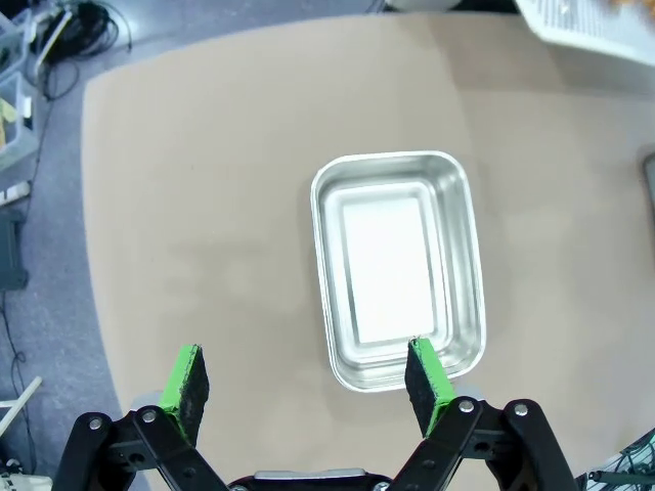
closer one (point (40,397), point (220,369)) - point (220,369)
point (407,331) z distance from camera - 32.9 centimetres
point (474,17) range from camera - 33.7 centimetres
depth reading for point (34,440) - 118.8 centimetres
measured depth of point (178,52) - 33.7 centimetres
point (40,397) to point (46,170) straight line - 96.2 centimetres
